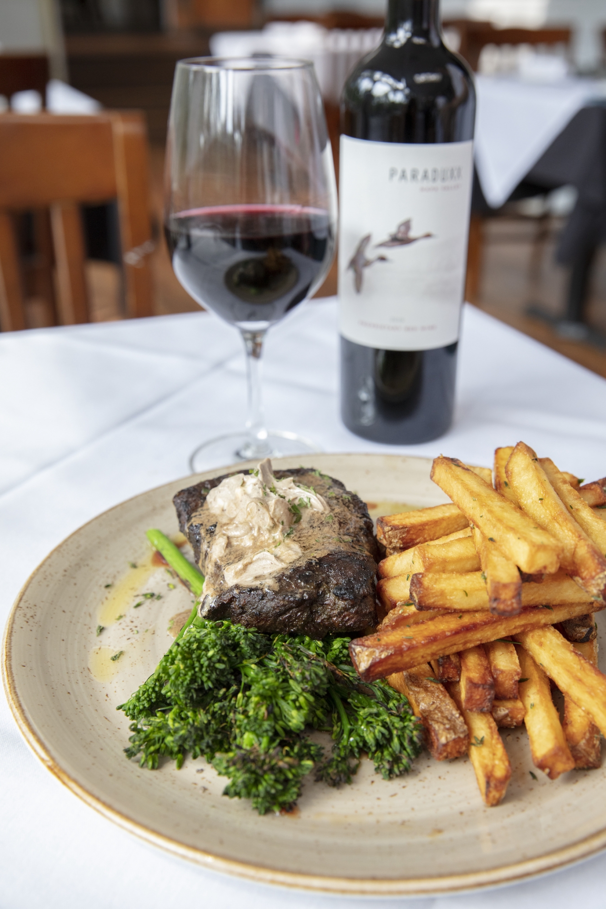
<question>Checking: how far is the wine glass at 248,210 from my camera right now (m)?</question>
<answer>0.583 m.</answer>
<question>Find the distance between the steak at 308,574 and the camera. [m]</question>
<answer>0.479 m.</answer>
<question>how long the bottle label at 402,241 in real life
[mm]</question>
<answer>109 mm.</answer>
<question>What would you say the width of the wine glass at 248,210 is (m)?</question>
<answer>0.090 m.</answer>
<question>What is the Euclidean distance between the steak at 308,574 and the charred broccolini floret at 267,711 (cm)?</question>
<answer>7.7 cm.</answer>
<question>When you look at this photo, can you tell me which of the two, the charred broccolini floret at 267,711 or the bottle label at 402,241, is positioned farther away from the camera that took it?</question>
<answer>The bottle label.</answer>
